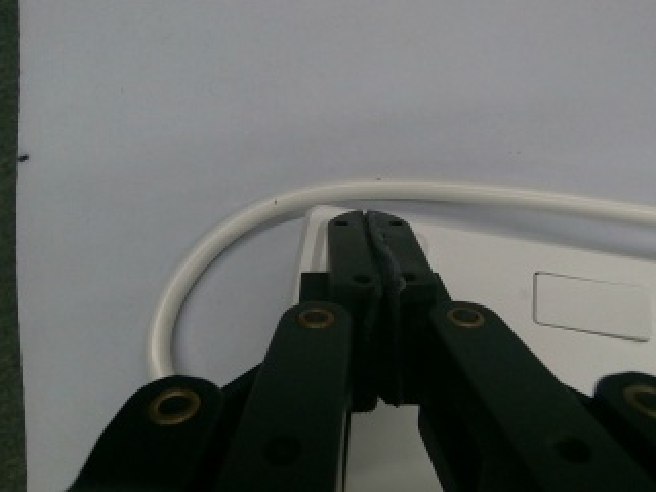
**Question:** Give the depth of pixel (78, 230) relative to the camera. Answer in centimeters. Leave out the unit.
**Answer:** 14.6

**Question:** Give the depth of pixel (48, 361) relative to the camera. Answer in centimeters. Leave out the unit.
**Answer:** 13.3

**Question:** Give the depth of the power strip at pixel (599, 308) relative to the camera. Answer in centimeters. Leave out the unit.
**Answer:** 11.4

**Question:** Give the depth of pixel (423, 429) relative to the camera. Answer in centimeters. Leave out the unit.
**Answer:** 7.9

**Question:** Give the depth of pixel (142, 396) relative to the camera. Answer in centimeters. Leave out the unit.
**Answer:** 6.1

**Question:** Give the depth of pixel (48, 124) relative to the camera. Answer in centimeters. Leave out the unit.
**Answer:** 15.8

